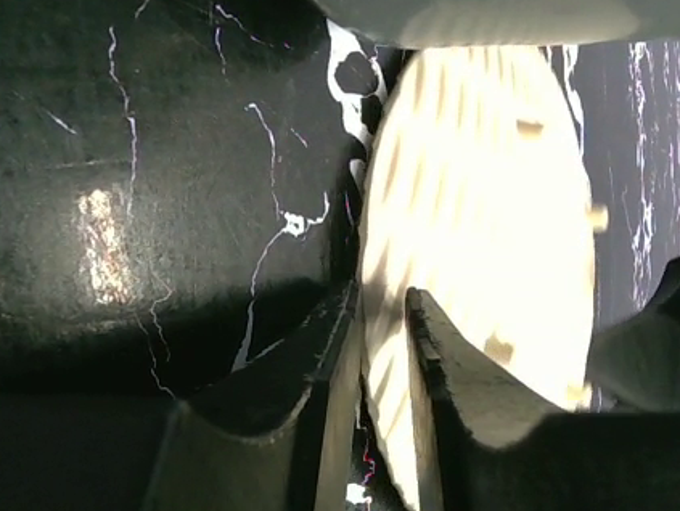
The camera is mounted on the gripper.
Looking at this photo, what's the depth of the spot at pixel (565, 169)? (in cm)
=> About 23.7 cm.
Give the 3D distance separating the spot at pixel (655, 235) and the spot at pixel (561, 368). (in cm)
=> About 23.8 cm.
If I'm looking through this camera, how far away is the spot at pixel (137, 235)? (in cm)
=> About 11.0 cm.
